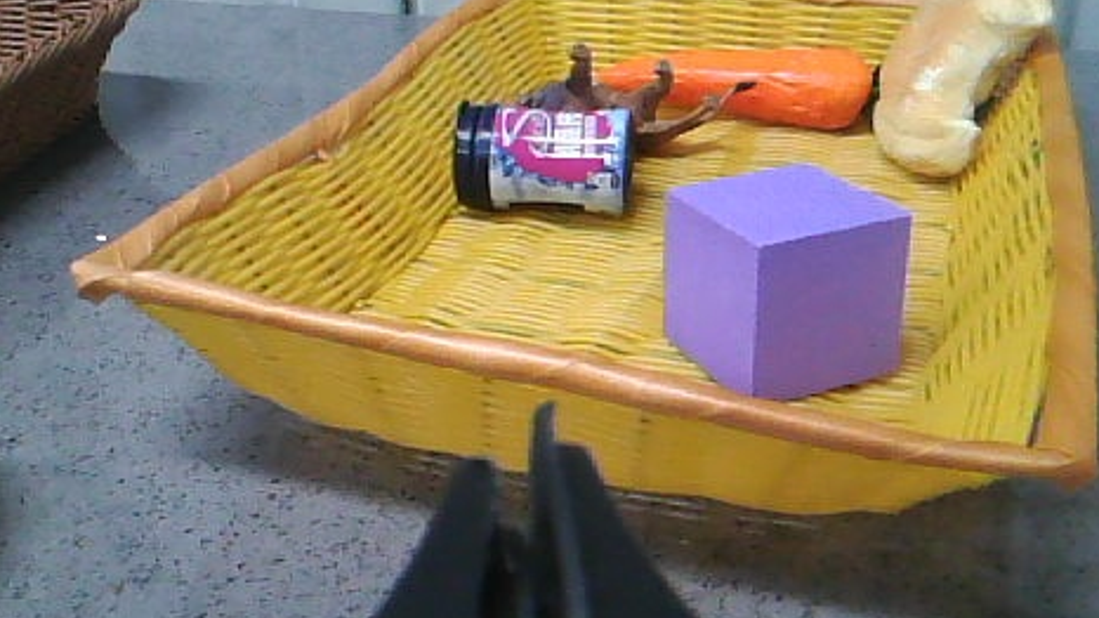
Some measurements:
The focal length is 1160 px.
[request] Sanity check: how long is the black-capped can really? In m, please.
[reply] 0.078 meters
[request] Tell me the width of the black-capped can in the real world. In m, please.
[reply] 0.041 meters
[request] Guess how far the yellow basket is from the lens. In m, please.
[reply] 0.453 meters
